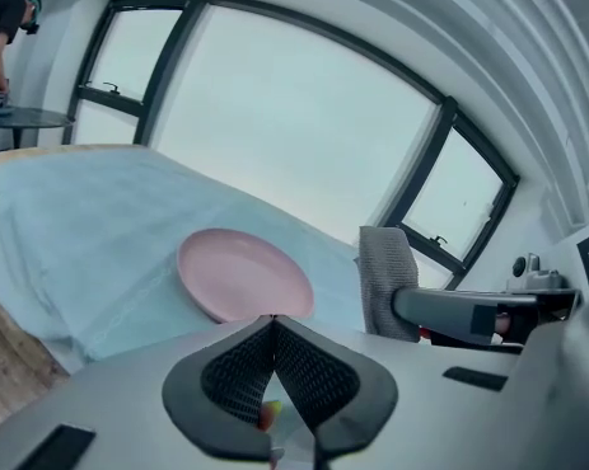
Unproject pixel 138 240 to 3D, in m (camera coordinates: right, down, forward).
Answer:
(-0.266, 0.014, 0.268)

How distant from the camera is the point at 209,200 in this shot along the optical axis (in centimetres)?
56.2

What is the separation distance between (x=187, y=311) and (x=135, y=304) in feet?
0.223

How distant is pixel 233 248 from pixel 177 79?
1274 mm

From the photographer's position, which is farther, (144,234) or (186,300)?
(144,234)

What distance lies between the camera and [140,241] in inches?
10.65

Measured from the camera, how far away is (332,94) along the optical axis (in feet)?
3.060

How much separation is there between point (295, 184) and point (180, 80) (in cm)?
101.8

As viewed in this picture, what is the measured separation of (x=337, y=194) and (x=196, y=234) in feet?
3.174

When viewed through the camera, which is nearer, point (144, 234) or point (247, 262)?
point (144, 234)

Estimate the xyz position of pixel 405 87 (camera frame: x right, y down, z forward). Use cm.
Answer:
(69.2, -87.3, 90.1)

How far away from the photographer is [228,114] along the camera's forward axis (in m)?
0.968

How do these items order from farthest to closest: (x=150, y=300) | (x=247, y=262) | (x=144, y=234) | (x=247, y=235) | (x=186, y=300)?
(x=247, y=235)
(x=247, y=262)
(x=144, y=234)
(x=186, y=300)
(x=150, y=300)

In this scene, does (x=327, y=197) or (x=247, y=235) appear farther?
(x=327, y=197)

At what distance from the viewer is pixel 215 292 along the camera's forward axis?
27.4 cm

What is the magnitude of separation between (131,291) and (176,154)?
46.51 inches

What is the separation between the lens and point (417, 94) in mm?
916

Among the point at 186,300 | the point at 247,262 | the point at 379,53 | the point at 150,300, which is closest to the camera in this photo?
the point at 150,300

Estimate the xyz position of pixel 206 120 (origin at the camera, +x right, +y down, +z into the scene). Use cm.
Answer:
(-52.4, -69.9, 97.4)

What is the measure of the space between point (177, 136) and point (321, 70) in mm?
972

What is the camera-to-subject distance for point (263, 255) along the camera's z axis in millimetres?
422

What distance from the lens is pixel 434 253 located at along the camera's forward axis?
4.020 feet

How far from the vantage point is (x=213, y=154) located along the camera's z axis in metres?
1.055
